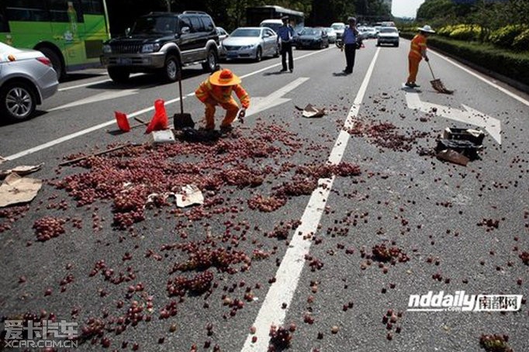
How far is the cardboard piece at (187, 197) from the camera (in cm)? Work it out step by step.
Endpoints: (174, 196), (203, 196)
Real span ≈ 34.5 cm
Apparent span = 203 − 174 = 29 px
Focal length ≈ 410 px
Depth = focal length × real span / apparent span = 410 × 34.5 / 29 = 487.8 cm
